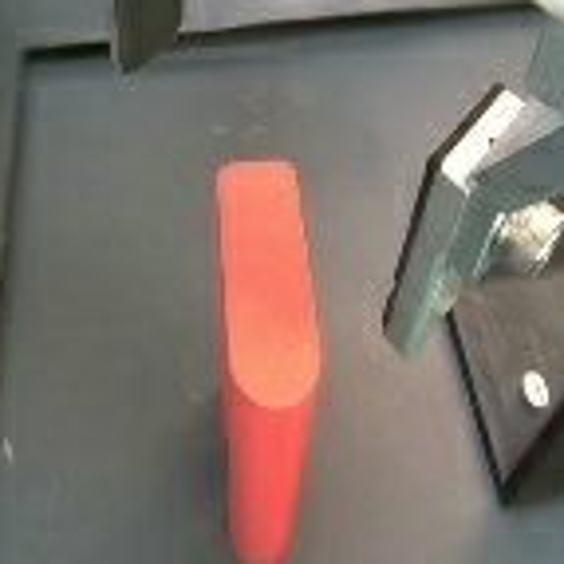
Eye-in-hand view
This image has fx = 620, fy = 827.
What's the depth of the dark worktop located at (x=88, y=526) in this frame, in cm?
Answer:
23.6
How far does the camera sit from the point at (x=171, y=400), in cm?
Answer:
26.3
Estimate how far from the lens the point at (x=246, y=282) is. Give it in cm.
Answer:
16.9
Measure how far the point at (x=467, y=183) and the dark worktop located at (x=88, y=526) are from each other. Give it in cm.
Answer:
18.4
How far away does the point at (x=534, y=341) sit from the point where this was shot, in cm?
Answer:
28.0
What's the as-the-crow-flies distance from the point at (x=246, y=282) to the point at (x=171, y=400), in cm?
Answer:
10.8
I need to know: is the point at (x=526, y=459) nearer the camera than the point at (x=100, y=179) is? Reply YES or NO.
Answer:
YES
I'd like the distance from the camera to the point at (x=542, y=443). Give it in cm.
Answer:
22.1
